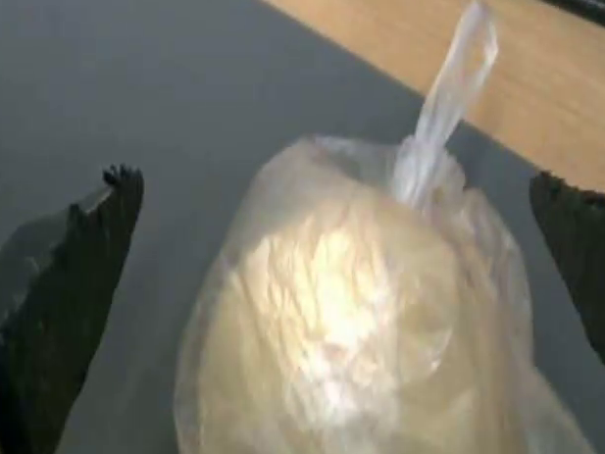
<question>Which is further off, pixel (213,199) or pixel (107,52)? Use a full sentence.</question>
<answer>Depth comparison of pixel (213,199) and pixel (107,52): the farther is pixel (107,52).</answer>
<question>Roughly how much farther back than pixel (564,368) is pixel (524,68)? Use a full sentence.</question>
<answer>The depth of pixel (524,68) exceeds that of pixel (564,368) by 3.5 inches.</answer>
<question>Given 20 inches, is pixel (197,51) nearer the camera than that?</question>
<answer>yep</answer>
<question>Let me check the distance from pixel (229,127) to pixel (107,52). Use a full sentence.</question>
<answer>The real-world distance between pixel (229,127) and pixel (107,52) is approximately 2.7 inches.</answer>
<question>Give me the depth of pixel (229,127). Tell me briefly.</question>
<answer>By my estimate, pixel (229,127) is 8.1 inches from the camera.</answer>
